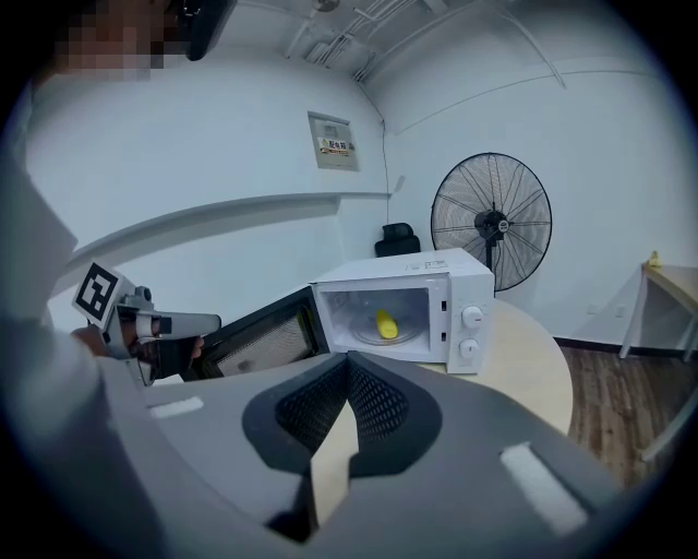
### I'm trying to figure out if the spot at pixel (261, 206) or the spot at pixel (480, 247) is closer to the camera. Which?
the spot at pixel (480, 247)

### I want the depth gap: how far behind the spot at pixel (461, 277) is the point at (385, 325)?
0.182 m

### Say the depth of the spot at pixel (265, 219).
1.061 m

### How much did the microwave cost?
The photo can't tell.

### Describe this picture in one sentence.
A gripper faces an open white microwave with a yellow object inside, on a table in a pale-walled room with a large black fan.

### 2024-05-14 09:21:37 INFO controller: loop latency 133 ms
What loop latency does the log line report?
The log line reports a loop latency of 133 ms.

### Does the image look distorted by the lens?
Yes, it has a strong fisheye look, with curved lines and dark corners.

